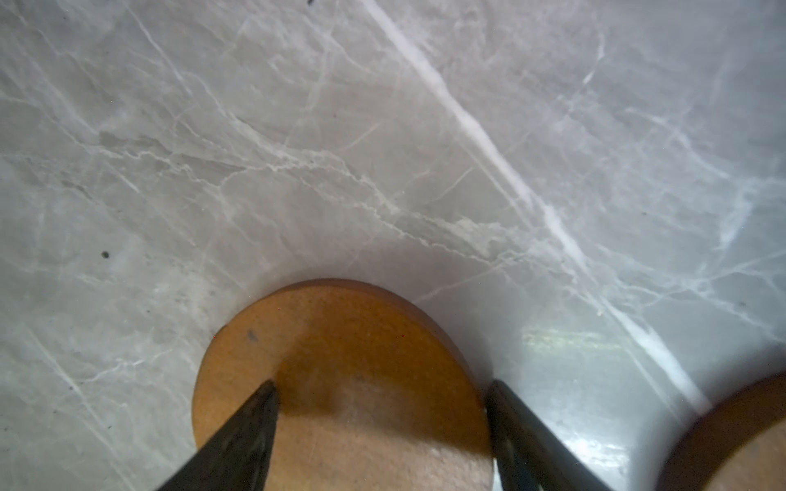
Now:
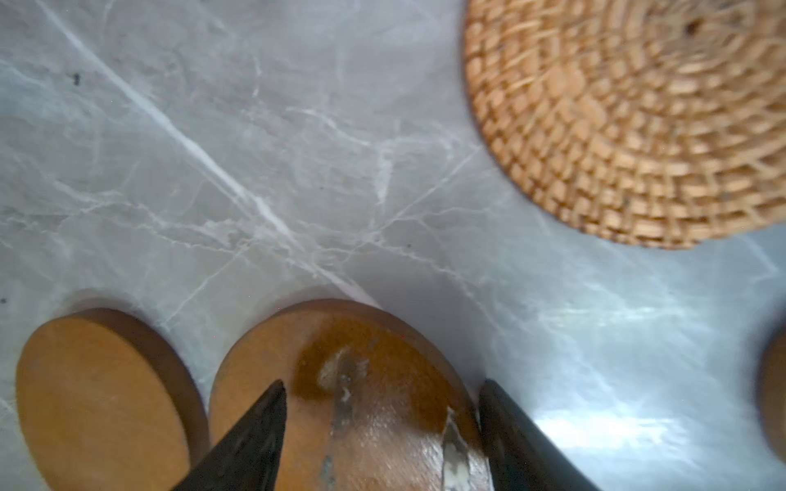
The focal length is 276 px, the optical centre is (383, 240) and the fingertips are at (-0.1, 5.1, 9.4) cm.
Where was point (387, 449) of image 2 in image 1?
out of view
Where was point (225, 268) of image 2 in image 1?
[472, 280]
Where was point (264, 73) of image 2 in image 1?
[607, 58]
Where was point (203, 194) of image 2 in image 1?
[466, 185]
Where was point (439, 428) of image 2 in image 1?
out of view
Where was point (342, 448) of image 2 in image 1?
out of view
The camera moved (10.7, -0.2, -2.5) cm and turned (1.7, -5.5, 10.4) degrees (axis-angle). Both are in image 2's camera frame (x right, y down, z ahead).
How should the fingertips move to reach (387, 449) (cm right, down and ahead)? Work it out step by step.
Same point in image 1: out of view, so can't triangulate
Depth by eye ~ 9.0 cm
Right of the camera ~ 0.2 cm
Down from the camera ~ 6.4 cm
From the fingertips = (right, down, depth) - fingertips = (0.2, 6.4, 9.0) - (-0.1, 5.1, 9.4) = (0.3, 1.3, -0.4) cm
Between the fingers? maybe
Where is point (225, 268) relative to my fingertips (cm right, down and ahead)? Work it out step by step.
Same point in image 1: (472, 280)
Lens distortion: small
Corrected for the turn = (472, 280) rotated by (-1.7, 5.5, -10.4) degrees = (509, 270)
Disparity in x = 509 - 225 = 284 px
Pixels from centre = 509 - 383 = 126 px
Depth = (focal length * move right - pixels from centre * move ahead) / disparity = (276 * 10.7 - 126 * (-2.5)) / 284 = (2953.2 - (-315)) / 284 = 3268.2 / 284 = 11.5 cm
Right of the camera = (x - centre x) * depth / focal length = (225 - 383) * 11.5 / 276 = -6.6 cm
Down from the camera = (y - centre y) * depth / focal length = (268 - 240) * 11.5 / 276 = 1.2 cm
From the fingertips = (right, down, depth) - fingertips = (-6.6, 1.2, 11.5) - (-0.1, 5.1, 9.4) = (-6.5, -3.9, 2.1) cm
Between the fingers? no
